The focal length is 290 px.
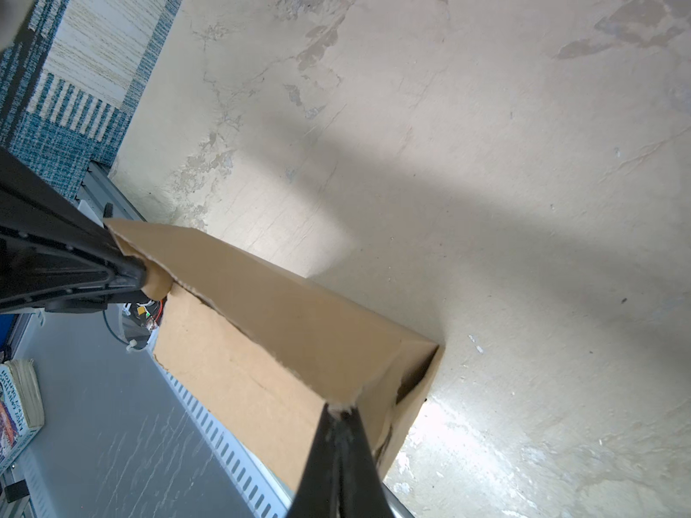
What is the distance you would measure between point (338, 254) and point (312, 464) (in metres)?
0.241

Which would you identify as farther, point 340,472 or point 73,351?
point 73,351

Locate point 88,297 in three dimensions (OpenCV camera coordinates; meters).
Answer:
(-0.135, 0.019, 0.150)

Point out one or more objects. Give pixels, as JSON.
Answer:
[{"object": "box", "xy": [287, 331]}]

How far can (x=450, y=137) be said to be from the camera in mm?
268

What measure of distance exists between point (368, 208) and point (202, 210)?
0.807 ft

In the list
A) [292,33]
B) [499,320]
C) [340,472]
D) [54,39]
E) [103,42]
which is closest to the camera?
[340,472]

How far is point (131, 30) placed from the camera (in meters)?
0.501

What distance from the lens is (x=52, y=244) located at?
0.129 m

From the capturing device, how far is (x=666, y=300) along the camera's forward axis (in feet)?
0.651

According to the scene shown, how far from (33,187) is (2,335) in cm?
77.8

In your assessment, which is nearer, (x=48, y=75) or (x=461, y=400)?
(x=461, y=400)

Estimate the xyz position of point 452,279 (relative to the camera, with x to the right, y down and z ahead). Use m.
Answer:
(0.093, 0.017, 0.255)

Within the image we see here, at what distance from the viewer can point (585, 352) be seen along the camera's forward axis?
8.41 inches

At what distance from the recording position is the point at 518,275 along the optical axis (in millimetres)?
235

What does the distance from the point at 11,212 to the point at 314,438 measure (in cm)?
14.8

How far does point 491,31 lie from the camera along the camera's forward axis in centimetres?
26.2

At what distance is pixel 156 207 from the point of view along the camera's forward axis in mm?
448
